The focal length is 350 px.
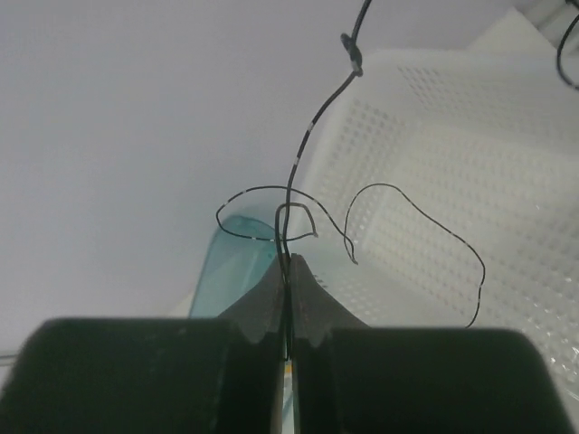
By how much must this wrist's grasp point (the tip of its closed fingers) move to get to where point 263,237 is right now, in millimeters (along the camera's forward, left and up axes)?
(437, 43, -8)

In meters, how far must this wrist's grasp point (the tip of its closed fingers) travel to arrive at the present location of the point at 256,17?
0.26

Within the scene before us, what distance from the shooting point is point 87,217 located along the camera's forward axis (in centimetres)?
49.5

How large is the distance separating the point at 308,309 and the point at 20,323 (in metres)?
0.91

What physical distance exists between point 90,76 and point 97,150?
100mm

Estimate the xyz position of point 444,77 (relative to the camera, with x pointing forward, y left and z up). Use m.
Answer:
(0.330, -0.145, 0.136)

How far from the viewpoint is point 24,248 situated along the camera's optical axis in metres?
0.52

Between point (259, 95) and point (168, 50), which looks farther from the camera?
point (259, 95)

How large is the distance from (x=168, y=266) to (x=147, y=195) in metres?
0.25

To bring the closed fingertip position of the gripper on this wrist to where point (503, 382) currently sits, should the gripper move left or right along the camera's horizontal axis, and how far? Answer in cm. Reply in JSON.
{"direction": "right", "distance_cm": 2.0}

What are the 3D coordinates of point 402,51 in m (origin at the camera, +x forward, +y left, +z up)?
(0.341, -0.109, 0.166)

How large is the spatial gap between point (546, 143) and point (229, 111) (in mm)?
318

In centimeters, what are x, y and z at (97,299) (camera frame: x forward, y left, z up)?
(75.2, 41.5, -16.7)

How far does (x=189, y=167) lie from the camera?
462 mm

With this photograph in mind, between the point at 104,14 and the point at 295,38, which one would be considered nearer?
the point at 104,14

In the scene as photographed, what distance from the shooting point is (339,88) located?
407 mm

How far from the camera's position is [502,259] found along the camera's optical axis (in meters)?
0.34

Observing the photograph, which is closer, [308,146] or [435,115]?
[435,115]

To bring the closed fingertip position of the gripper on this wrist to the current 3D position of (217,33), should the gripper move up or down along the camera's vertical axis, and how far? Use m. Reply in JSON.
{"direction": "up", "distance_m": 0.186}

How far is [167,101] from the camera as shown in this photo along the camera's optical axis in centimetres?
36.4

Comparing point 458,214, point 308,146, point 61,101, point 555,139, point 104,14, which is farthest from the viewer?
point 308,146

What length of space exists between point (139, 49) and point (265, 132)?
0.17 m

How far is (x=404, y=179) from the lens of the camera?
433mm

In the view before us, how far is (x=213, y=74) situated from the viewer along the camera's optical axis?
350mm

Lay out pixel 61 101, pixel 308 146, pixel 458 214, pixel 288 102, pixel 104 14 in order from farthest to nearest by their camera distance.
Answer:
pixel 308 146
pixel 288 102
pixel 458 214
pixel 61 101
pixel 104 14

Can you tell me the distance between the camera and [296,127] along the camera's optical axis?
0.45 meters

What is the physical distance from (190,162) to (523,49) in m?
0.39
